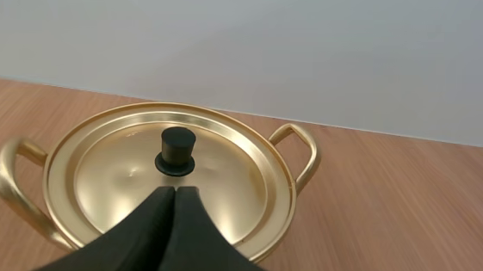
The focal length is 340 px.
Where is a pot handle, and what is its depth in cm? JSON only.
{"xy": [7, 188], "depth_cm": 17.0}
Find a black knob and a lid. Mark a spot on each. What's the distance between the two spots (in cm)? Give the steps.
Black knob: at (174, 161), depth ~ 22.2 cm
Lid: at (114, 158), depth ~ 23.5 cm
Gap across the image ~ 4.3 cm
Depth gap = 23.5 - 22.2 = 1.3 cm
Total distance = sqrt(gap across the image**2 + depth gap**2) = sqrt(4.3**2 + 1.3**2) = 4.5 cm
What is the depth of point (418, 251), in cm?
29.8
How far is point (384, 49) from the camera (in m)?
0.403
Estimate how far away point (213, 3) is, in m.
0.372
